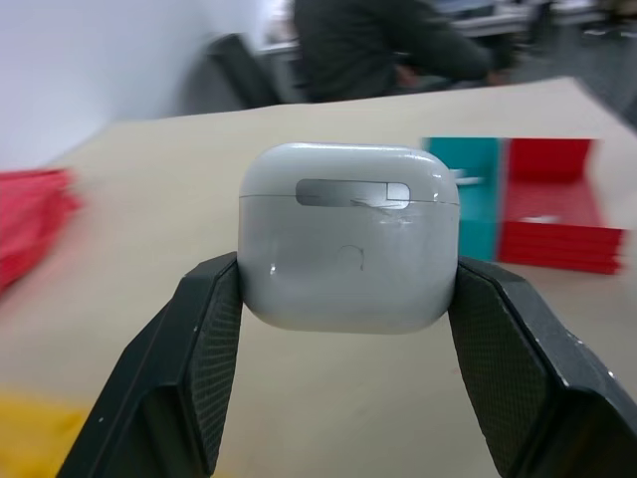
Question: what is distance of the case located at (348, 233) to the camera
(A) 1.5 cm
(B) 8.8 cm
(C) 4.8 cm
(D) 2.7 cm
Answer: (B)

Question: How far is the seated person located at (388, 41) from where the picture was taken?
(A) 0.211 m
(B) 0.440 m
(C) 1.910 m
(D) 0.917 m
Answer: (D)

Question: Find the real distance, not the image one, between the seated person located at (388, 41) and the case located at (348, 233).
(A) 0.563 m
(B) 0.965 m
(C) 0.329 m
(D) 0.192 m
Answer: (B)

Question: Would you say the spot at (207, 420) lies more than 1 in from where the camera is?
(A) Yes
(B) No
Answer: (A)

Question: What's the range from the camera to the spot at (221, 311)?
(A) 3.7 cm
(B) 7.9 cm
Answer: (B)

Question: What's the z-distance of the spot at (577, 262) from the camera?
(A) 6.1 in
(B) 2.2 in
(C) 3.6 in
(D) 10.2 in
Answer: (D)

